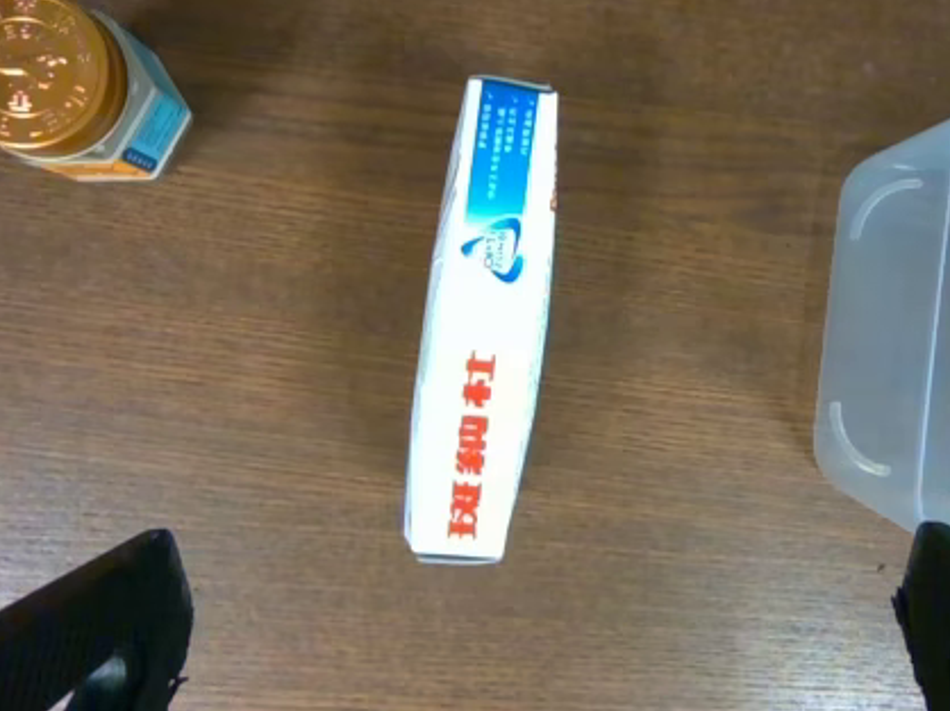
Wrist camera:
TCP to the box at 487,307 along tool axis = 9.7 cm.
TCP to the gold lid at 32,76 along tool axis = 10.9 cm.
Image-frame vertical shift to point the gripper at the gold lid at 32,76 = Up.
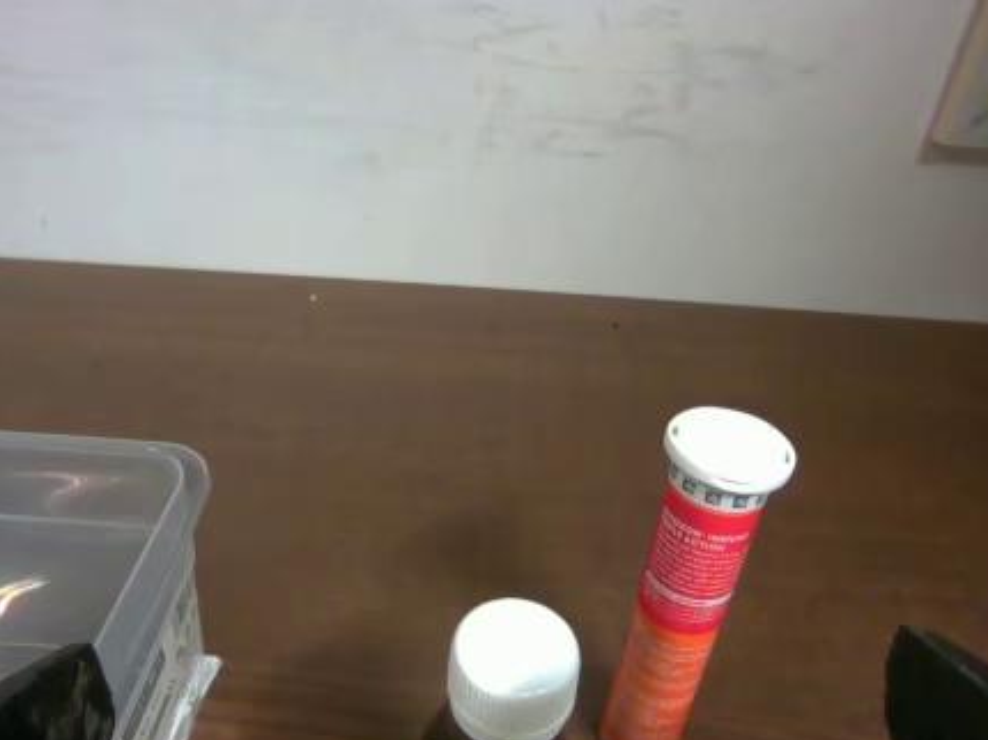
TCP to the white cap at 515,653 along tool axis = 5.6 cm.
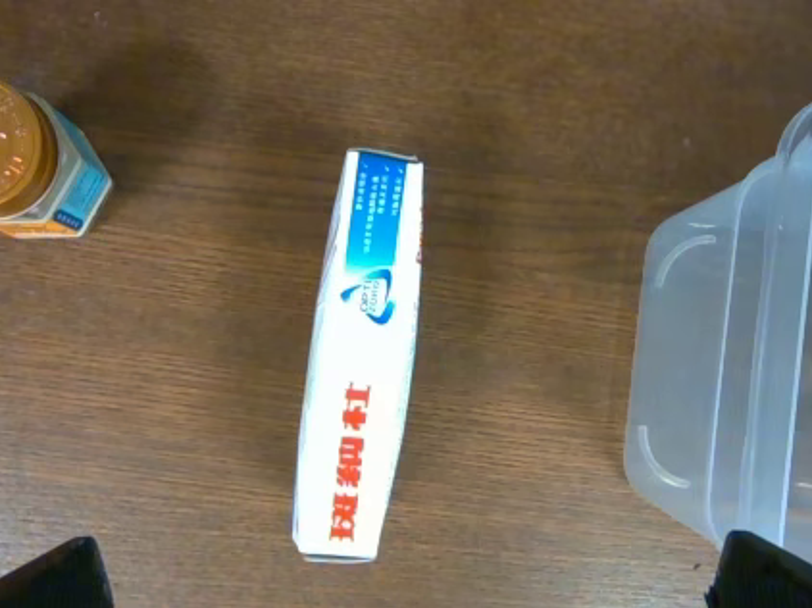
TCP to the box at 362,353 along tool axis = 9.6 cm.
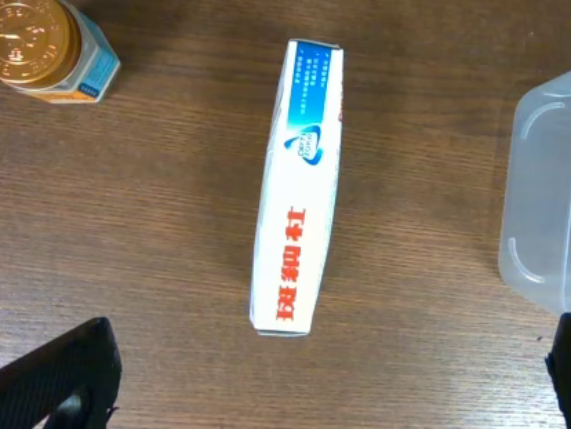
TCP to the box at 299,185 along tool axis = 9.6 cm.
